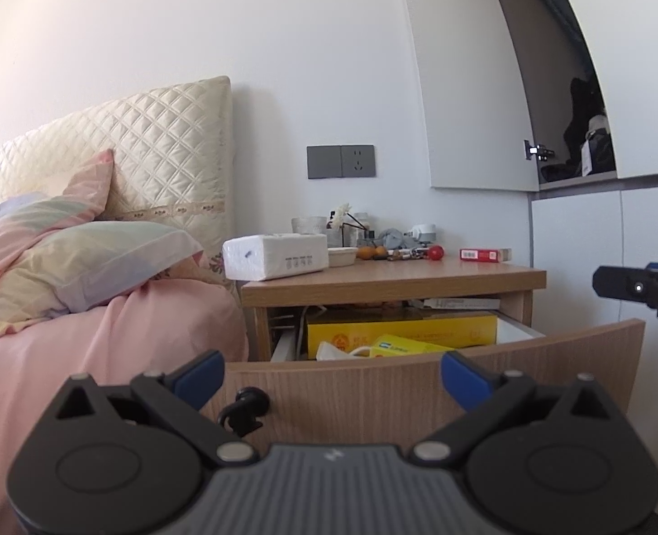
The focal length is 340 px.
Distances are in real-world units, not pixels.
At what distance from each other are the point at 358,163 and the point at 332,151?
7.0cm

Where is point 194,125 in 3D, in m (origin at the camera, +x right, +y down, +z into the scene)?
(-0.300, -0.316, 0.656)

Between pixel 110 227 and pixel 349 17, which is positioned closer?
pixel 110 227

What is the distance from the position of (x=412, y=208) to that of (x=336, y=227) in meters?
0.22

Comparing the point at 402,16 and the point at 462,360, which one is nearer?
the point at 462,360

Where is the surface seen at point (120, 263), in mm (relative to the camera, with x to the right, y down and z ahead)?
(-278, -7, 384)

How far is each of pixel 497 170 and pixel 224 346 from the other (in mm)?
788

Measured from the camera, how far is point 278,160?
794 millimetres

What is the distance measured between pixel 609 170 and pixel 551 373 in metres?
0.65

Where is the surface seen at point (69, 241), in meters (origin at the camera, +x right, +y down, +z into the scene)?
(-0.335, -0.035, 0.335)

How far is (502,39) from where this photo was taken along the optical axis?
0.75 m

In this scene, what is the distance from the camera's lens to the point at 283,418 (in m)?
0.20

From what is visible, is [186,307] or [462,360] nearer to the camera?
[462,360]

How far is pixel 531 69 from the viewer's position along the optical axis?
0.76 meters

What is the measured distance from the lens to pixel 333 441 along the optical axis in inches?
7.95

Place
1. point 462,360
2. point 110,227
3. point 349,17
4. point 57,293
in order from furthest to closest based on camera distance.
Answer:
point 349,17, point 110,227, point 57,293, point 462,360

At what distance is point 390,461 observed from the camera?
0.05 metres

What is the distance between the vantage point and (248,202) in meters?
0.80

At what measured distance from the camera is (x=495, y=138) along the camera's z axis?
2.579ft

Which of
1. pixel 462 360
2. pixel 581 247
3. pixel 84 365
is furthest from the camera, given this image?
pixel 581 247

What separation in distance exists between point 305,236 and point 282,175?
383 mm

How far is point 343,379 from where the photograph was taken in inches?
7.86

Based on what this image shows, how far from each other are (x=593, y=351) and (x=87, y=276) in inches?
20.78
